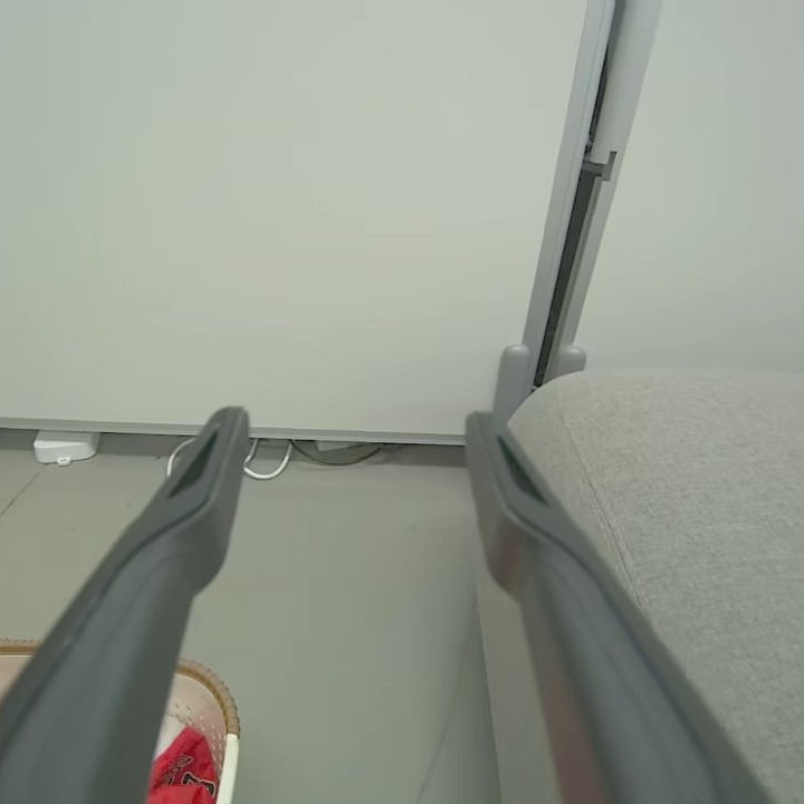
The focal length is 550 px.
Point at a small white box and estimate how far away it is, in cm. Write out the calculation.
Pixel: (59, 448)
Edge pixels: (33, 446), (96, 449)
Size in pixels = sqrt((96 - 33)^2 + (449 - 446)^2) = 63 px
Physical size ≈ 9.9 cm
Depth = focal length * physical size / size in pixels = 550 * 9.9 / 63 = 86.4 cm
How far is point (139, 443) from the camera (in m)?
0.943
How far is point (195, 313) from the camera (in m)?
0.761
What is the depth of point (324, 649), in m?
0.625
